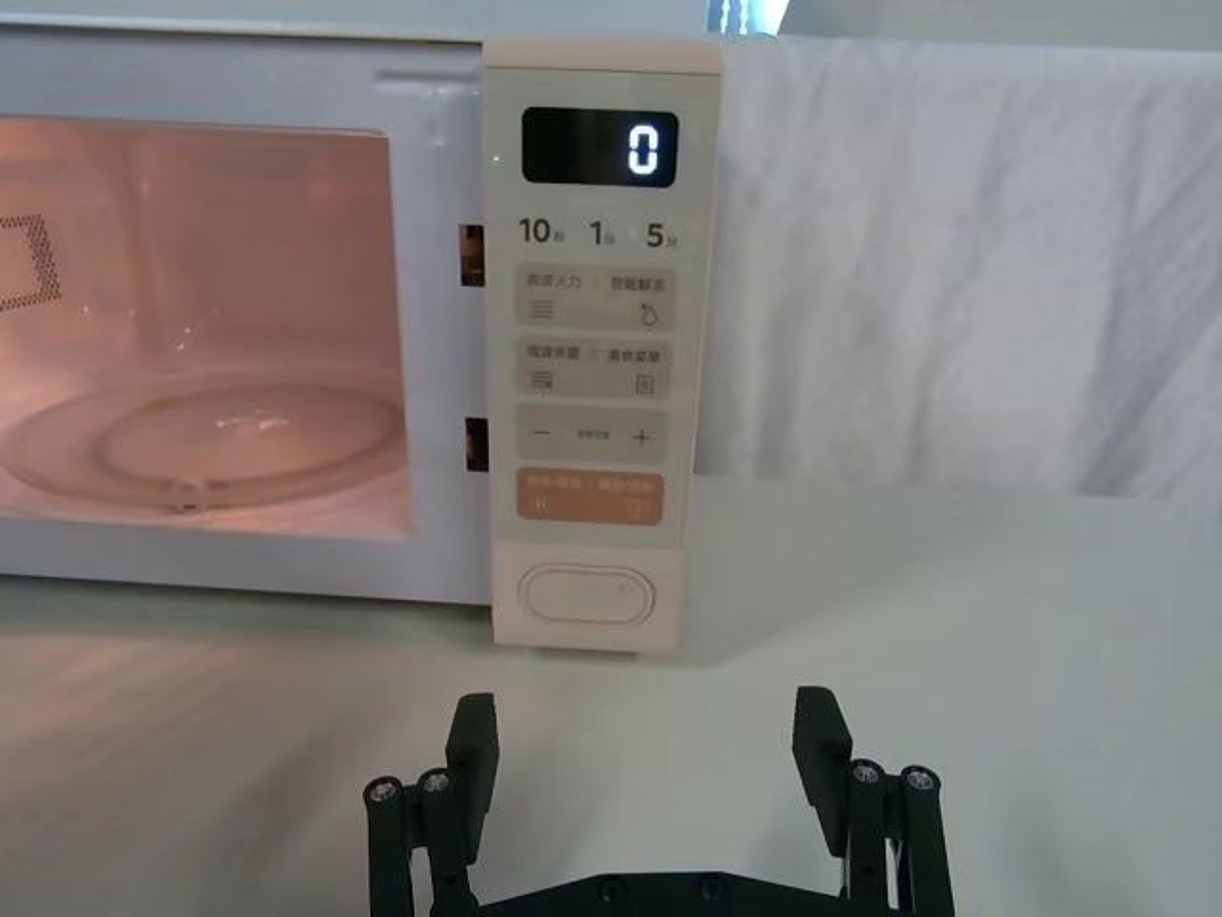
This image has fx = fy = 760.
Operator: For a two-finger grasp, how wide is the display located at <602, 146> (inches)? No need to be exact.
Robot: 1
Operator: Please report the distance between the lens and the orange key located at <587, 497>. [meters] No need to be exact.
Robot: 0.30
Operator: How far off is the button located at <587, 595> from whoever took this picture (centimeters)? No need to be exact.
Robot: 32
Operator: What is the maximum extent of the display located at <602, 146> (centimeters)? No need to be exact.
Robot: 5
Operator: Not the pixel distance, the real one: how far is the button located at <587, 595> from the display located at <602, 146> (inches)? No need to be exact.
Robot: 7
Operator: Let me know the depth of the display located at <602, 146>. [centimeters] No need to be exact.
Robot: 25
